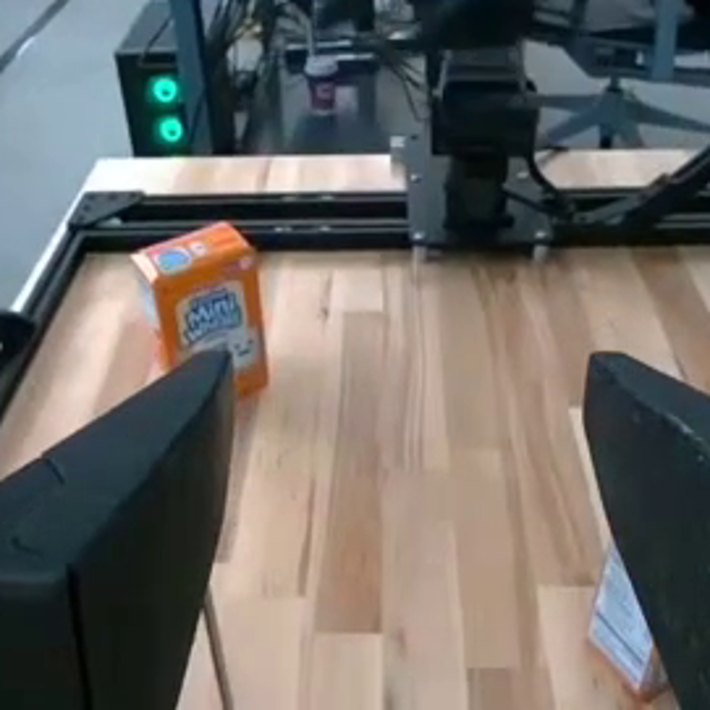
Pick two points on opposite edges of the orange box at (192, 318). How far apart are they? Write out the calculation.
True size ~ 7.5 cm
Opposite edges: (155, 327), (260, 302)
Size in the image = sqrt((260 - 155)**2 + (327 - 302)**2) = 108 px
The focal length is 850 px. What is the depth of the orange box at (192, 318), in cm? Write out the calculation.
Depth = focal length * true size / size in the image = 850 * 7.5 / 108 = 59.0 cm
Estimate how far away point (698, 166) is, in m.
0.734
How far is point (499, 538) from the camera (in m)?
0.516
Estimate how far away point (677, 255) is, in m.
0.758
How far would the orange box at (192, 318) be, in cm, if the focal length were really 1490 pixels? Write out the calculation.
Depth = focal length * true size / size in the image = 1490 * 7.5 / 108 = 103.5 cm
